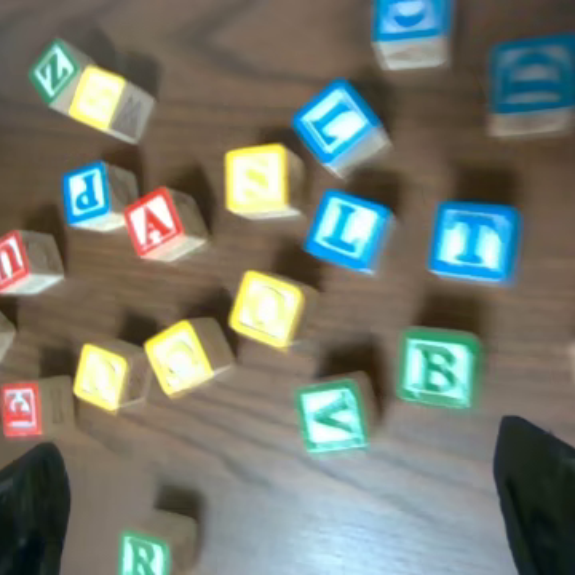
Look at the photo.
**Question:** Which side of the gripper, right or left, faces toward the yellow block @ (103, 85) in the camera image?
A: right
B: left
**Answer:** B

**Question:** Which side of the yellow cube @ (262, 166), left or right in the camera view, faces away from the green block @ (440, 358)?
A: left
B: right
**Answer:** A

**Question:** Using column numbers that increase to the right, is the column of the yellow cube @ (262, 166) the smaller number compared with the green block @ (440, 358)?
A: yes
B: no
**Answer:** A

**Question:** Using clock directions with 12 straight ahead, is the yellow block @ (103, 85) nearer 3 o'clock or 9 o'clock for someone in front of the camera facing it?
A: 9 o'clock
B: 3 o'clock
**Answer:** B

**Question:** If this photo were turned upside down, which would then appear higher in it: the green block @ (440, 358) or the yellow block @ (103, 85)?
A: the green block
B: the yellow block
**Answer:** A

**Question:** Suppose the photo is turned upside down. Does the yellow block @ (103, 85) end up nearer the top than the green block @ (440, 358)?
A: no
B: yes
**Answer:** A

